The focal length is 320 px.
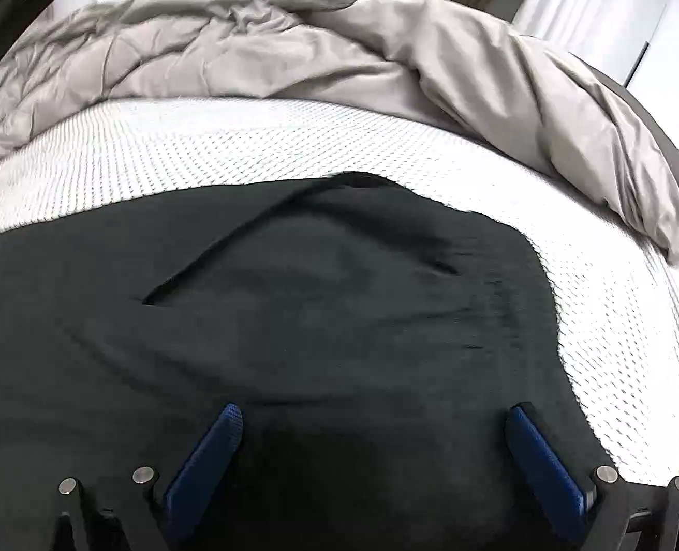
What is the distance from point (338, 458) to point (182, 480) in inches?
2.34

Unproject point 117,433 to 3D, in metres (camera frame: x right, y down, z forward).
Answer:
(-0.097, 0.062, 0.098)

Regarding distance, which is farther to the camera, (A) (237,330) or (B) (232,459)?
(A) (237,330)

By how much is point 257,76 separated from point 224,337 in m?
0.41

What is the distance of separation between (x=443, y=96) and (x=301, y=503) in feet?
1.58

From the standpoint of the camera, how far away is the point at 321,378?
0.413ft

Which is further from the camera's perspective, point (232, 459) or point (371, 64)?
point (371, 64)

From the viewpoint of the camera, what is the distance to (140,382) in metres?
0.11

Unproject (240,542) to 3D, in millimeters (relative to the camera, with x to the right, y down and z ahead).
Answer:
(-38, 90, 77)

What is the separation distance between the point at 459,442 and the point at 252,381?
8.8 centimetres

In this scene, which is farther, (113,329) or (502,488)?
(113,329)

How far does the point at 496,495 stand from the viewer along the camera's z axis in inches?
3.51

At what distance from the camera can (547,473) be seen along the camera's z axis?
0.223 feet

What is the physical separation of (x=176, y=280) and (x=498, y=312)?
0.557 feet

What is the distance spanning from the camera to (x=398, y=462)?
10.3 centimetres

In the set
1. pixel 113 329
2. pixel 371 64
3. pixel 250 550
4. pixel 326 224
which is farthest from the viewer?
pixel 371 64

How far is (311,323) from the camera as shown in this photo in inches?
5.62

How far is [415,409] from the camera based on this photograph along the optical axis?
0.390 ft

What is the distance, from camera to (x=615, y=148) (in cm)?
28.5

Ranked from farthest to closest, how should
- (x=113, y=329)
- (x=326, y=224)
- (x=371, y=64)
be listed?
(x=371, y=64) > (x=326, y=224) > (x=113, y=329)

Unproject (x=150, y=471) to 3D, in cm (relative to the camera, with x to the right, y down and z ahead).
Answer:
(-5.6, 5.3, 6.6)

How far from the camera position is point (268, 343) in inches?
5.27

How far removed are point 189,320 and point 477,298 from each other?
0.474 feet
